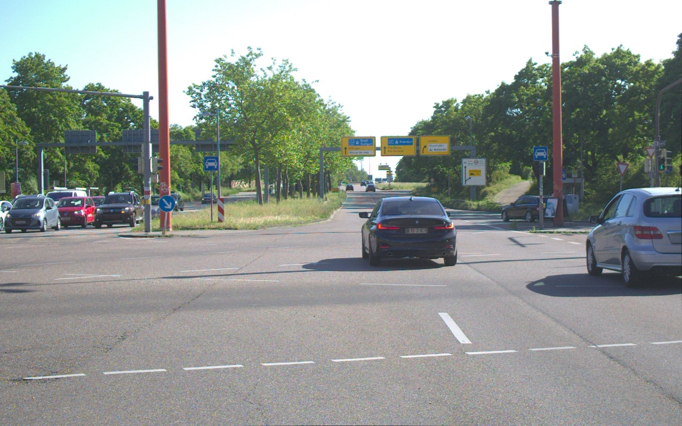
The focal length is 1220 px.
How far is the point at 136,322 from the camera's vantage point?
47.5ft

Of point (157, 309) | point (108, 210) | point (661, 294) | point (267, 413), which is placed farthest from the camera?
point (108, 210)

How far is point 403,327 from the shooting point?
14.0 meters

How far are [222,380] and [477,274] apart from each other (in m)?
12.9

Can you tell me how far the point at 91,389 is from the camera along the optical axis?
32.4 ft

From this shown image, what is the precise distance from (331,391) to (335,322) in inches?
194

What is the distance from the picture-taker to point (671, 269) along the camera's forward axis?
739 inches

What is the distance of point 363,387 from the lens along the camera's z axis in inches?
388

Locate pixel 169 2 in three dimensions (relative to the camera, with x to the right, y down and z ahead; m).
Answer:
(-6.67, -8.07, 47.87)

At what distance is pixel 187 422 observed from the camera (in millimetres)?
8461

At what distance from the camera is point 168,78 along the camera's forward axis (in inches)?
1888

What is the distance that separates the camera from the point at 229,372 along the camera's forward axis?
34.7 ft

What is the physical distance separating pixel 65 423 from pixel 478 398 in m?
3.20

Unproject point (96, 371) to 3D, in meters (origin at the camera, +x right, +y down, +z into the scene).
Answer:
(-2.14, 1.43, 10.73)

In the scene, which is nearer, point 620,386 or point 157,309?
point 620,386

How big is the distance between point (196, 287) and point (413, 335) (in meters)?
7.04

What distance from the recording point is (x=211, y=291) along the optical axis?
18.9 metres

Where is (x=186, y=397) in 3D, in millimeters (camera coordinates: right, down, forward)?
(-1179, 1454, 9424)

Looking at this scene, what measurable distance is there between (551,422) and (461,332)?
5.23 meters

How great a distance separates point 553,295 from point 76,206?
4198 centimetres

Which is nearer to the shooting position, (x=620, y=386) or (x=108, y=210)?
(x=620, y=386)

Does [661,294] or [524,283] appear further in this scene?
[524,283]

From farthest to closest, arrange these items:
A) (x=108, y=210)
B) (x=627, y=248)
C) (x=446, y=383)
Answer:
(x=108, y=210) > (x=627, y=248) > (x=446, y=383)
